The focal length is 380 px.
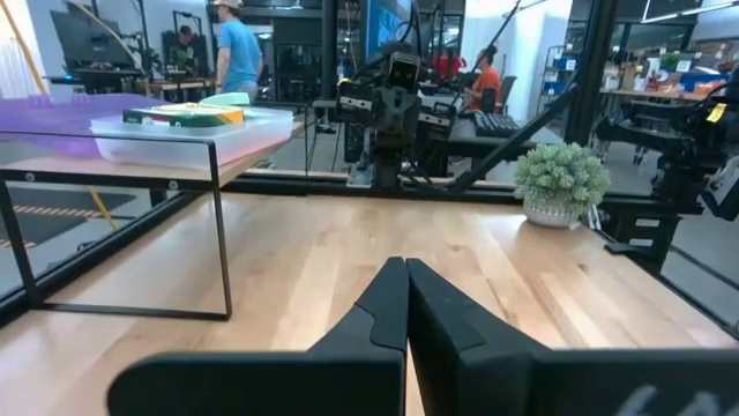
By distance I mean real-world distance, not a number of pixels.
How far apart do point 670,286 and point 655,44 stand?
5.058 metres

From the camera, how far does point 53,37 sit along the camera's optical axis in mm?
3566

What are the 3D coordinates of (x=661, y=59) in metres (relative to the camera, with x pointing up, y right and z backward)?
(1.681, 3.195, -4.092)

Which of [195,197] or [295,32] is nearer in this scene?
[195,197]

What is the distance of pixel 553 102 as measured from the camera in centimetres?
72.6

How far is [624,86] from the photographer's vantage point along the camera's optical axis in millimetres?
4333

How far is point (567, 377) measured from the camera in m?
0.036

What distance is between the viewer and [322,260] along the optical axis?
1.577 feet

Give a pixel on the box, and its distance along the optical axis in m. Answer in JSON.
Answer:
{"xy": [191, 130], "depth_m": 0.338}

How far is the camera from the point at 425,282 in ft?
0.290

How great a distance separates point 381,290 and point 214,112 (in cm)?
37.1

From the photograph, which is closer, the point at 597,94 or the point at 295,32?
the point at 597,94

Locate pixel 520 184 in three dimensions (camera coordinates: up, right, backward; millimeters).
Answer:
(46, 251, -635)

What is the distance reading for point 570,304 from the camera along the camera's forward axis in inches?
16.31

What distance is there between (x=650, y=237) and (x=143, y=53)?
472.7cm

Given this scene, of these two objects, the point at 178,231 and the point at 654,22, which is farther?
the point at 654,22

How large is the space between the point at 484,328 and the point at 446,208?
63.3 centimetres

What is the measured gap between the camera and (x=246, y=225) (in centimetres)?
57.1
